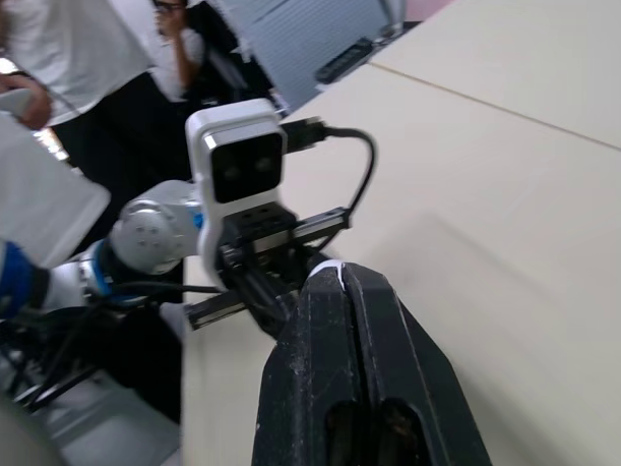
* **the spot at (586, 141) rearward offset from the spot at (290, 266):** 99 millimeters
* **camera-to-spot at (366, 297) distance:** 75 millimeters
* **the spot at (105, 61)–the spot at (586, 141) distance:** 1098 millimeters
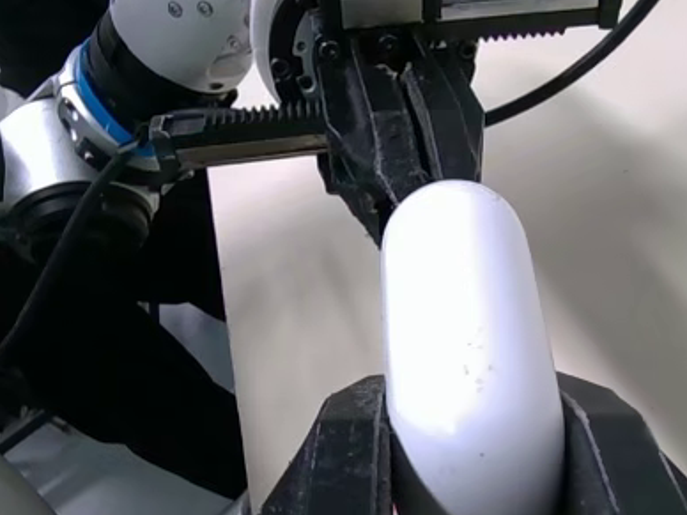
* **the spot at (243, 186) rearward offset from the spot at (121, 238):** 106 millimeters
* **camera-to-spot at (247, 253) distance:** 403 millimeters
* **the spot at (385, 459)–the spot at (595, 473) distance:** 21 millimeters
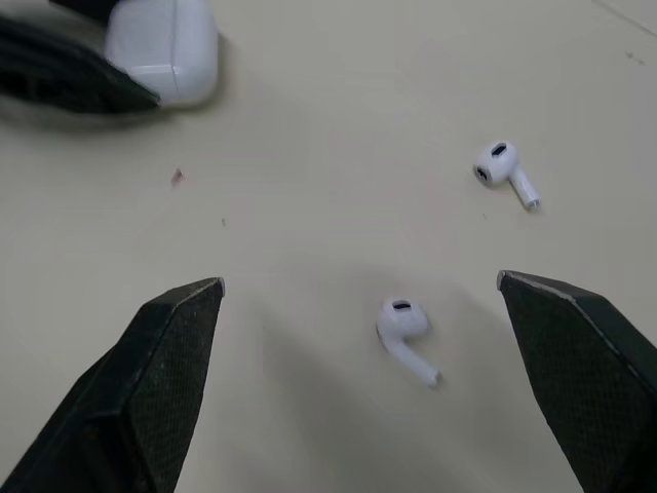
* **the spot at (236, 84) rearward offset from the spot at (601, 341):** 113 millimeters
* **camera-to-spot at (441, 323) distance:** 139 millimeters
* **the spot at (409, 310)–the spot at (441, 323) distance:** 13 millimeters
